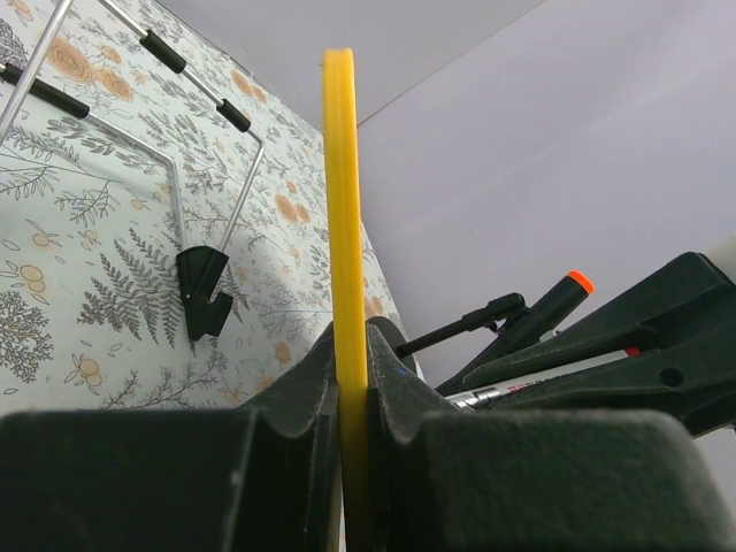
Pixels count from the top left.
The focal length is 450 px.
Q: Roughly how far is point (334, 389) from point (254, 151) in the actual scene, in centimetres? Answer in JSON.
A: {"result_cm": 50.5}
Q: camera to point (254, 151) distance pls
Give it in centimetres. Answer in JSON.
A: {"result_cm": 55.1}
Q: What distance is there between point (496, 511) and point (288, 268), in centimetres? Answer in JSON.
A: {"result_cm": 47.1}
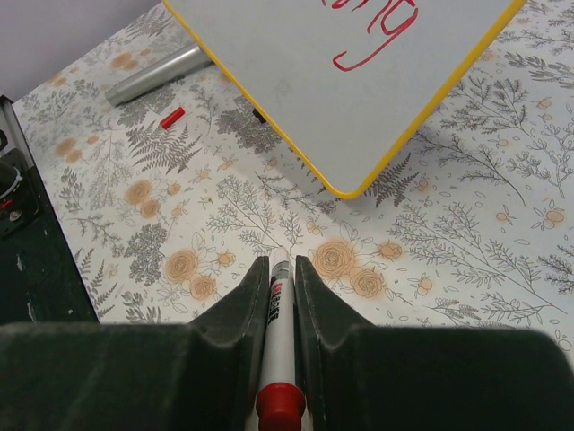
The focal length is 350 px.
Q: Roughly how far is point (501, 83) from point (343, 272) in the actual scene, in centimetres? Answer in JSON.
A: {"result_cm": 29.1}
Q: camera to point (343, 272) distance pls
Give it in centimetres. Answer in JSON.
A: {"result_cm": 34.2}
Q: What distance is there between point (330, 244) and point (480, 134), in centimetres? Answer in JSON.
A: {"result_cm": 20.3}
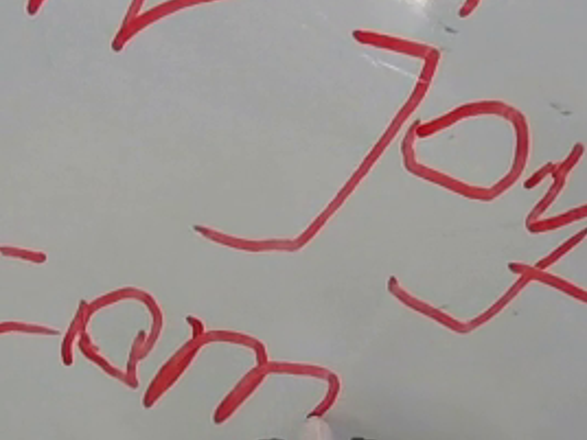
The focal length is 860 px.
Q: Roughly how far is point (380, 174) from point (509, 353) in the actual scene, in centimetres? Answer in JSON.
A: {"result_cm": 4.6}
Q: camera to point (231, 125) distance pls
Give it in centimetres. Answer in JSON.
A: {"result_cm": 18.4}
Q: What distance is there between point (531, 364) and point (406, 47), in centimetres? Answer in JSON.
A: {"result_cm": 6.9}
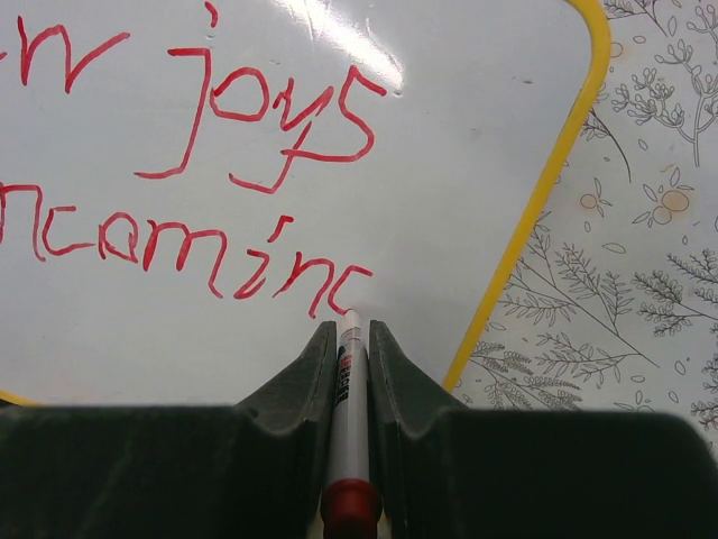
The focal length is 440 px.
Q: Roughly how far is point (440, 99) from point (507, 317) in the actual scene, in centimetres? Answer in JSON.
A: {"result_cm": 13.9}
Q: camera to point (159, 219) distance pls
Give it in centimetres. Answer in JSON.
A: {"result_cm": 19.2}
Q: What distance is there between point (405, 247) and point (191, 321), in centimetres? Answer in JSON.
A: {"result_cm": 10.7}
